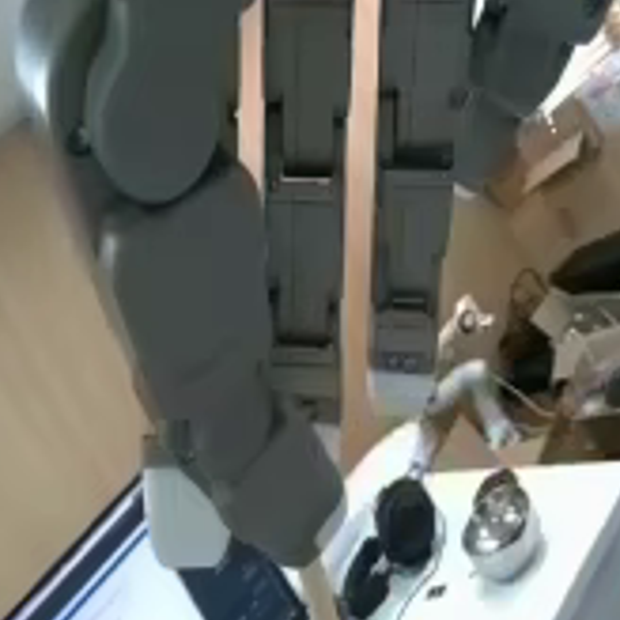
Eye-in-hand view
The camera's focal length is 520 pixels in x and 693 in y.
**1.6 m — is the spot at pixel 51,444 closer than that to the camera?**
No.

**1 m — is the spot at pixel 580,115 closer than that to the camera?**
No.

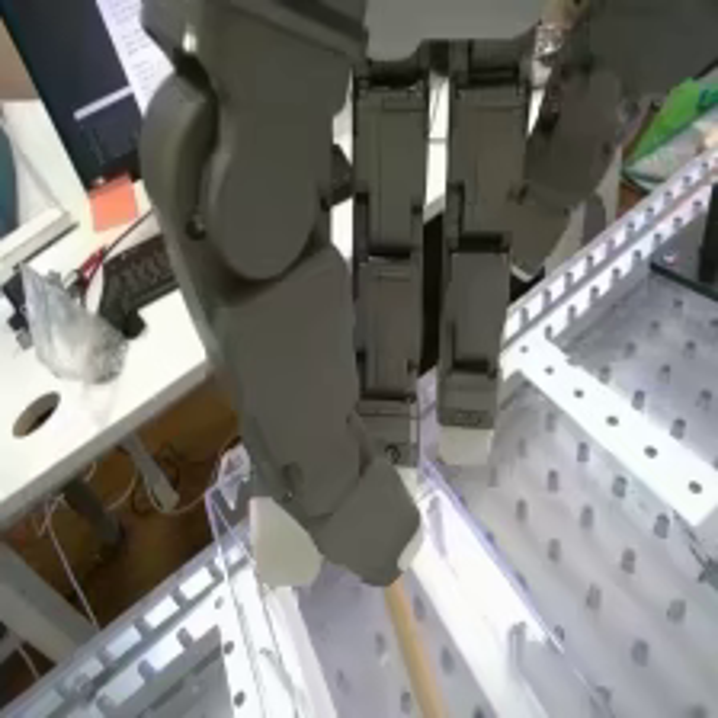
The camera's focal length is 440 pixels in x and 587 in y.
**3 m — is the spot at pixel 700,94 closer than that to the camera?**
Yes.

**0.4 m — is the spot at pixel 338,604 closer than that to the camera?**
Yes.

